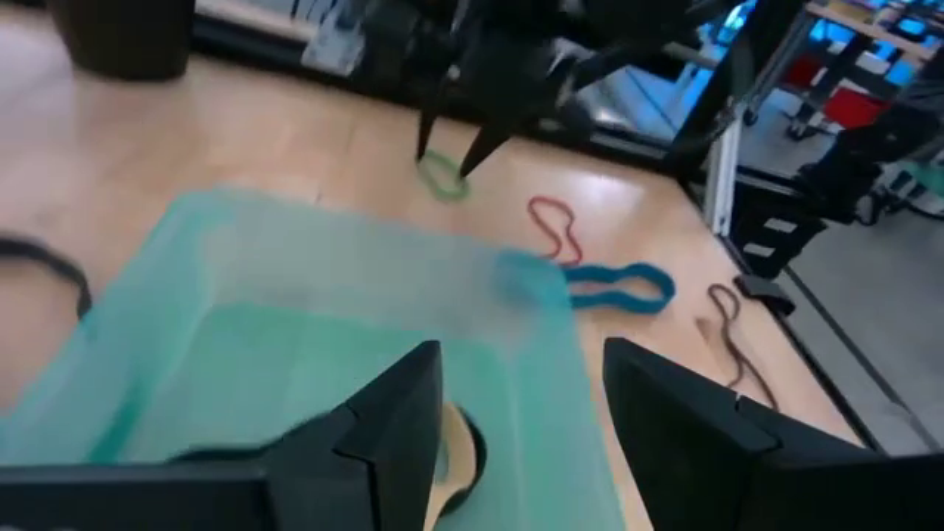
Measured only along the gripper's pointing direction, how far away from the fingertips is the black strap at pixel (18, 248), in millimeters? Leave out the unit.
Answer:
127
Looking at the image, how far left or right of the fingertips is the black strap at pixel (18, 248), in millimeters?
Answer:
left: 238
